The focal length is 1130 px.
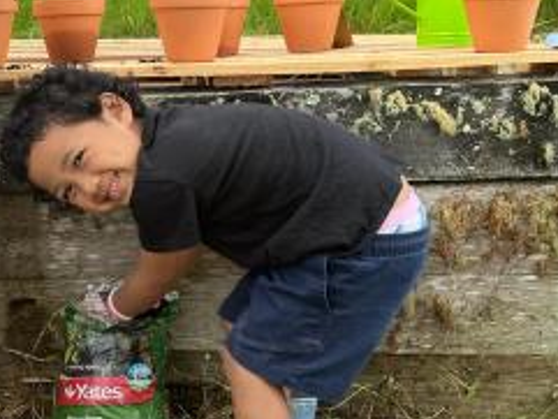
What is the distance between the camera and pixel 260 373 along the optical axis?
2093 millimetres

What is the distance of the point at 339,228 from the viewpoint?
2.03m

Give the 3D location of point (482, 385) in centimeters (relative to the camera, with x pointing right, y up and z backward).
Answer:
(44, -39, -257)

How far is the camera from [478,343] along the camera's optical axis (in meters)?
2.51

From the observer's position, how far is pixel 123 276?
2407 mm

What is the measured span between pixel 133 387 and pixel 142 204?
50 cm

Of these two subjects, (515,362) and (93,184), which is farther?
(515,362)

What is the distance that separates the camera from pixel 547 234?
7.91ft

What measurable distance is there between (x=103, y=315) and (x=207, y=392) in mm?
402

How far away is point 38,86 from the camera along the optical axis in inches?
76.9

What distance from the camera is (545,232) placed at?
2.41 meters

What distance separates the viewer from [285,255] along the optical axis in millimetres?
2037

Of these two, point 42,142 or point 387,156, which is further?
point 387,156

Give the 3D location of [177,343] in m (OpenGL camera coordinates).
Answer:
(-0.22, -0.30, -2.48)

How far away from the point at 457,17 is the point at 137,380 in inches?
43.5

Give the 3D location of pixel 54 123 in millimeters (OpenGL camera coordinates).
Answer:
(-385, 147, -1908)

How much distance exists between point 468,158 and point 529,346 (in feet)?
1.52

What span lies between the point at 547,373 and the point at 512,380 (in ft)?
0.25

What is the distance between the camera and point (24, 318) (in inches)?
95.9

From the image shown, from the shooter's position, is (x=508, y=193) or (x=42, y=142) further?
(x=508, y=193)

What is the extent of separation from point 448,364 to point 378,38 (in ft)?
3.36
